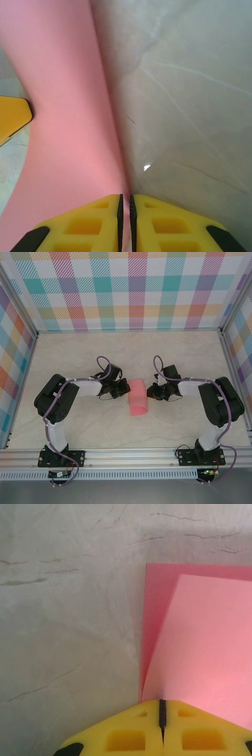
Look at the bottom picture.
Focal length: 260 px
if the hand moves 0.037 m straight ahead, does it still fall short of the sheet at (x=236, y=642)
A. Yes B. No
B
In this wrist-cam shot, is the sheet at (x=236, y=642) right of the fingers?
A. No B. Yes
B
